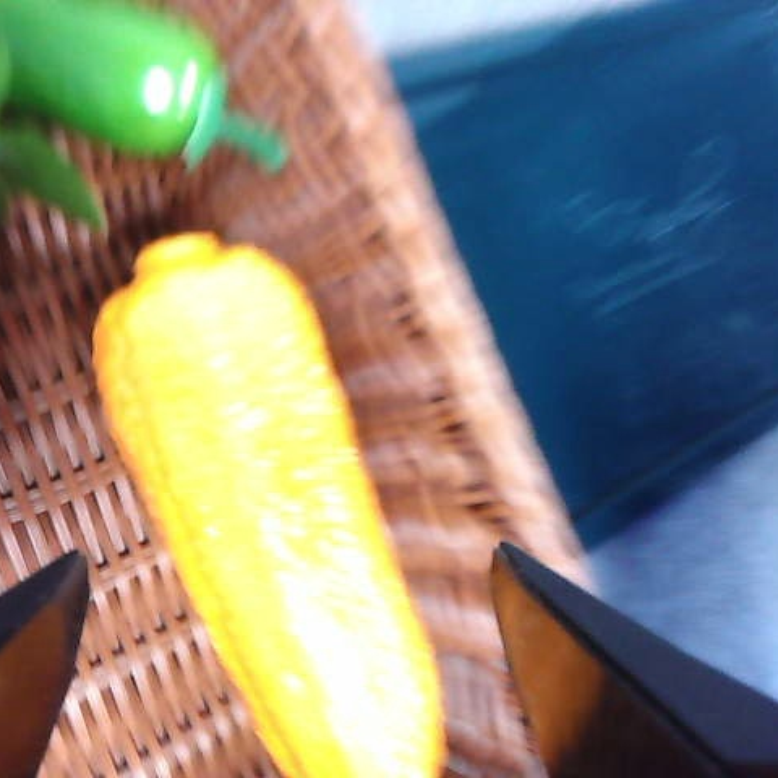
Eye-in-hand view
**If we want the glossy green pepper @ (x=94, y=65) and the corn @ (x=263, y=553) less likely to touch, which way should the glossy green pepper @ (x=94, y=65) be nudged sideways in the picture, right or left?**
left

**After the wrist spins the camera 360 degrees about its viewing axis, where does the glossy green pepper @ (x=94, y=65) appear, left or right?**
left

